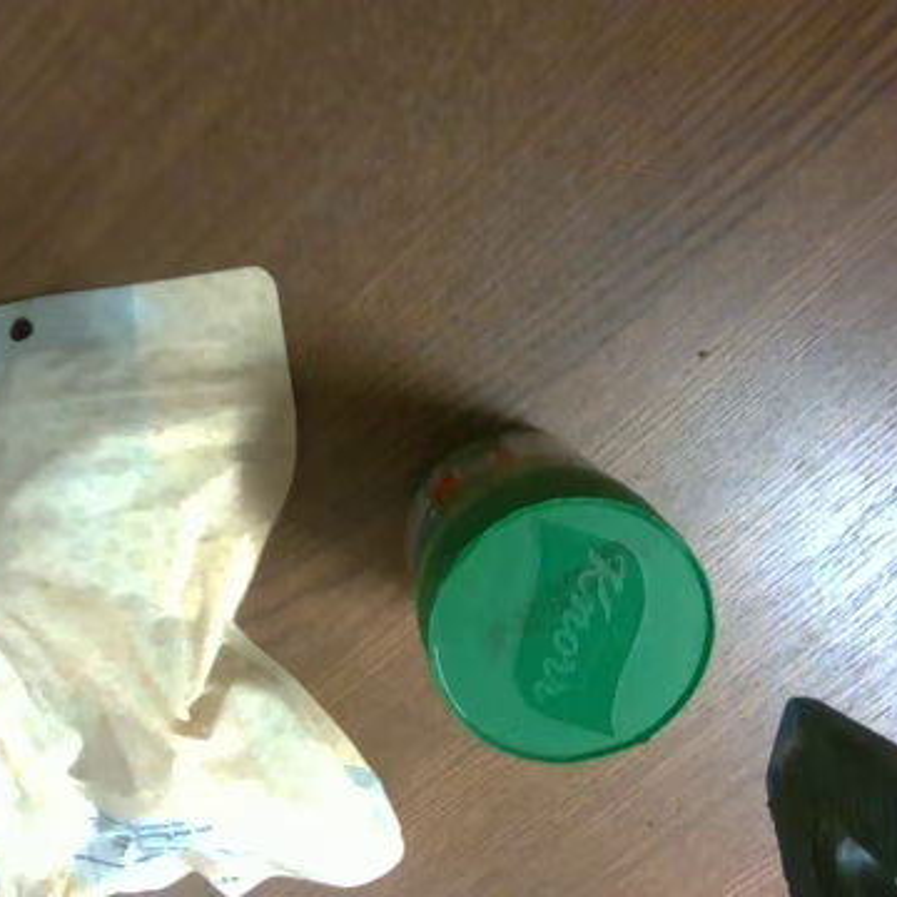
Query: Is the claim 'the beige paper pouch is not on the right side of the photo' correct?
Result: yes
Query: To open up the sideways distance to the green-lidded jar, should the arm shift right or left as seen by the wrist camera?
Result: left
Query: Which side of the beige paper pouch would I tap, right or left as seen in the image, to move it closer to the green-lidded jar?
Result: left
